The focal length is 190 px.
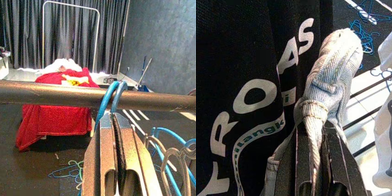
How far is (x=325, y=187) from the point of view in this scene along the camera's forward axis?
0.073m

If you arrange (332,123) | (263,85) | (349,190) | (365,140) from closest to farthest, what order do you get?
(349,190)
(332,123)
(263,85)
(365,140)

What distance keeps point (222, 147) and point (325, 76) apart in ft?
0.373

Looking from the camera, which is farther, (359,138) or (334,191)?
(359,138)

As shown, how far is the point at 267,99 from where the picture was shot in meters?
0.152

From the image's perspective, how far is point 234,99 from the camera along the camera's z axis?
149mm

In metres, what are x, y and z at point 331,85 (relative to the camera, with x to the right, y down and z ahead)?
(0.019, -0.006, 0.094)

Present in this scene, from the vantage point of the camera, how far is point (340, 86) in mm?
89

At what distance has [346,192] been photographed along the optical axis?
6.3 centimetres

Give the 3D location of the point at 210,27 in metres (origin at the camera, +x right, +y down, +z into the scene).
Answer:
(-0.042, -0.036, 0.096)

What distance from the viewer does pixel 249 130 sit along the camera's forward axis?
0.164 m

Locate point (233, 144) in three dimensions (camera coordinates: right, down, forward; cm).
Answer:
(-5.3, 4.1, 16.7)

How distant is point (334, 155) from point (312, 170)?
1.1cm

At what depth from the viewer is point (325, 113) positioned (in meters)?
0.092

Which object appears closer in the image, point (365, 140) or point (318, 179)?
point (318, 179)

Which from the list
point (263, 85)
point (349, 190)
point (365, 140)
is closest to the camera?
point (349, 190)

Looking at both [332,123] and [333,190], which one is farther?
[332,123]

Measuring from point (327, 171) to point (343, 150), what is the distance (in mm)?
10

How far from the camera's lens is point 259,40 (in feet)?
0.412

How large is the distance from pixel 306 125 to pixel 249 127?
9.0cm

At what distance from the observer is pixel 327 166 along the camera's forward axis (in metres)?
0.071

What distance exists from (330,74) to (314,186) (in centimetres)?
5.2
